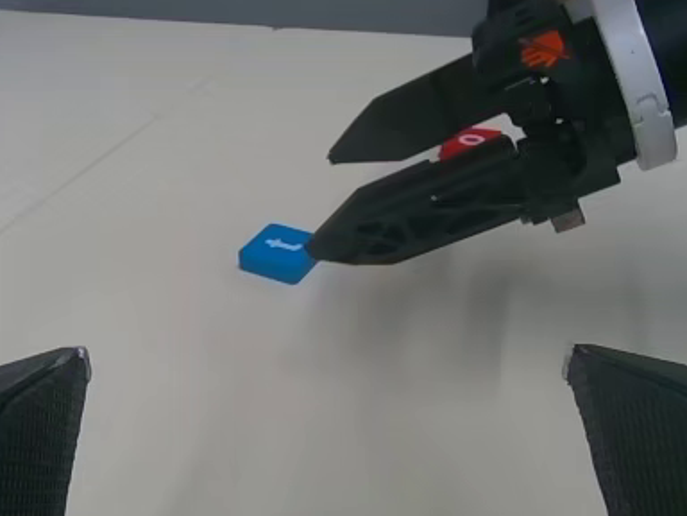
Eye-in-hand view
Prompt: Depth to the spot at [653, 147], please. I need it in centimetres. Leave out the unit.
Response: 21.1

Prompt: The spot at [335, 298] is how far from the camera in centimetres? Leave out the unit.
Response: 30.5

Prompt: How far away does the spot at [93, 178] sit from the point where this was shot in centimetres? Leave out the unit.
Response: 41.0

